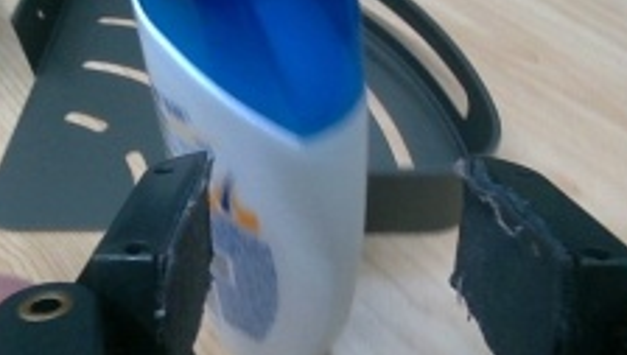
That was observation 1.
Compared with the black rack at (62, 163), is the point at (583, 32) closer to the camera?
No

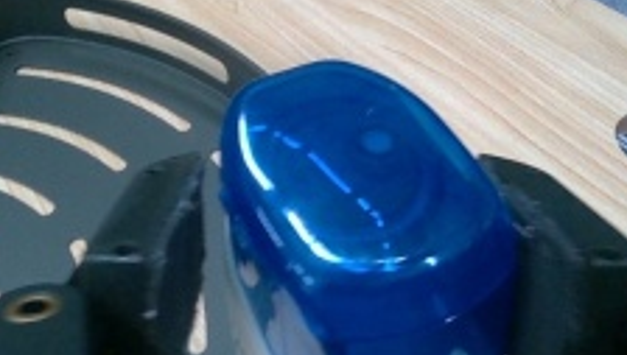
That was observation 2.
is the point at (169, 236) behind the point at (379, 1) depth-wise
No

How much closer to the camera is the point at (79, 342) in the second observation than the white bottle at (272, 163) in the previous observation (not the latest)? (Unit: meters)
0.057 metres

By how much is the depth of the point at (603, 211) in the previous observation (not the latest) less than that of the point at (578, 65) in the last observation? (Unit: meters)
0.085 metres

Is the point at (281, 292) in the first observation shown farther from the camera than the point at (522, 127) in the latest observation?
No

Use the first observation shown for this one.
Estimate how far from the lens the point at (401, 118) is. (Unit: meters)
0.306 metres

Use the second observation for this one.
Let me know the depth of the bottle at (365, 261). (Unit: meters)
0.072 metres

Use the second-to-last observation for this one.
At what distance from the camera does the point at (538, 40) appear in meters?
0.349 metres

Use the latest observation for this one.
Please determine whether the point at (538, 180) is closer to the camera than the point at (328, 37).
Yes

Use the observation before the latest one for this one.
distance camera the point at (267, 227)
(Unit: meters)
0.141 metres

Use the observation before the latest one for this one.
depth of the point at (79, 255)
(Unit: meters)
0.253 metres

